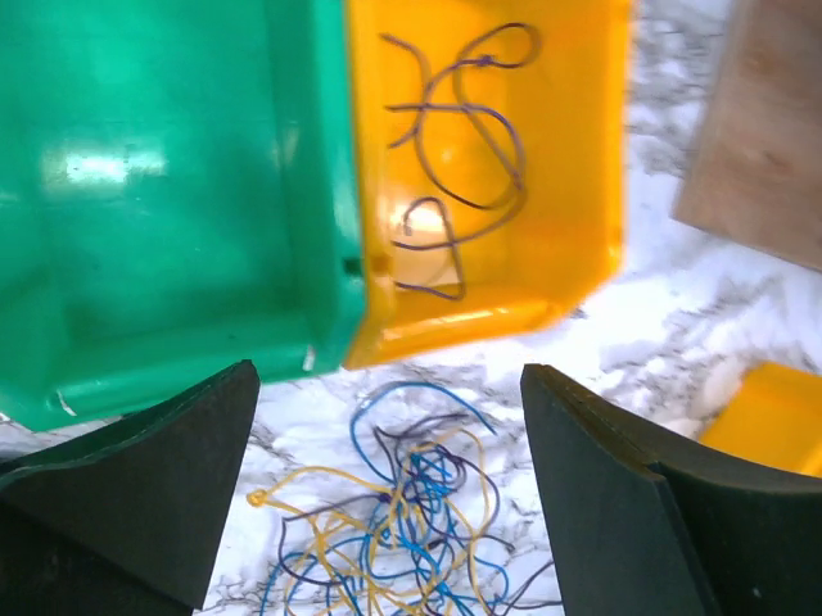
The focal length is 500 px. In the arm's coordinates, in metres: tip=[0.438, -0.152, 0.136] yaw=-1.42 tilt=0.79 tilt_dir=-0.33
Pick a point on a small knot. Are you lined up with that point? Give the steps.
Small knot: pixel (258, 497)
Spot straight below the gripper: (342, 340)
Gap right in the picture ≈ -0.028 m
Gap up in the picture ≈ -0.097 m
Picture right, in the arm's axes = (cos(yaw), sin(yaw)) = (cos(-1.42), sin(-1.42)) = (0.150, -0.989)
Picture up, in the arm's axes = (-sin(yaw), cos(yaw)) = (0.989, 0.150)
Move = gap right × picture right + gap up × picture up = -0.028 × (0.150, -0.989) + (-0.097) × (0.989, 0.150) = (-0.100, 0.013) m
Target = tip + move = (0.438, -0.152) + (-0.100, 0.013) = (0.338, -0.139) m
Length of the move = √((-0.100)² + 0.013²) = 0.101 m
Lined up (within 0.02 m)? 0.101 ≥ 0.02, so no
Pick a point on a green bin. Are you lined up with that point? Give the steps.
Green bin: pixel (181, 217)
Spot straight below the gripper: (342, 340)
Gap right in the picture ≈ -0.052 m
Gap up in the picture ≈ 0.047 m
Picture right, in the arm's axes = (cos(yaw), sin(yaw)) = (cos(-1.42), sin(-1.42)) = (0.150, -0.989)
Picture up, in the arm's axes = (-sin(yaw), cos(yaw)) = (0.989, 0.150)
Move = gap right × picture right + gap up × picture up = -0.052 × (0.150, -0.989) + 0.047 × (0.989, 0.150) = (0.039, 0.058) m
Target = tip + move = (0.438, -0.152) + (0.039, 0.058) = (0.477, -0.094) m
Length of the move = √(0.039² + 0.058²) = 0.070 m
Lined up (within 0.02 m)? 0.070 ≥ 0.02, so no
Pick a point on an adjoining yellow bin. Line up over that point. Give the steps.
Adjoining yellow bin: pixel (489, 102)
Spot straight below the gripper: (342, 340)
Gap right in the picture ≈ 0.099 m
Gap up in the picture ≈ 0.106 m
Picture right, in the arm's axes = (cos(yaw), sin(yaw)) = (cos(-1.42), sin(-1.42)) = (0.150, -0.989)
Picture up, in the arm's axes = (-sin(yaw), cos(yaw)) = (0.989, 0.150)
Move = gap right × picture right + gap up × picture up = 0.099 × (0.150, -0.989) + 0.106 × (0.989, 0.150) = (0.120, -0.082) m
Target = tip + move = (0.438, -0.152) + (0.120, -0.082) = (0.558, -0.234) m
Length of the move = √(0.120² + (-0.082)²) = 0.145 m
Lined up already (within 0.02 m)? 0.145 ≥ 0.02, so no
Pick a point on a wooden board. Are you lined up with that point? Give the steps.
Wooden board: pixel (752, 191)
Spot straight below the gripper: (342, 340)
Gap right in the picture ≈ 0.310 m
Gap up in the picture ≈ 0.065 m
Picture right, in the arm's axes = (cos(yaw), sin(yaw)) = (cos(-1.42), sin(-1.42)) = (0.150, -0.989)
Picture up, in the arm's axes = (-sin(yaw), cos(yaw)) = (0.989, 0.150)
Move = gap right × picture right + gap up × picture up = 0.310 × (0.150, -0.989) + 0.065 × (0.989, 0.150) = (0.111, -0.297) m
Target = tip + move = (0.438, -0.152) + (0.111, -0.297) = (0.549, -0.449) m
Length of the move = √(0.111² + (-0.297)²) = 0.317 m
Lined up (within 0.02 m)? 0.317 ≥ 0.02, so no
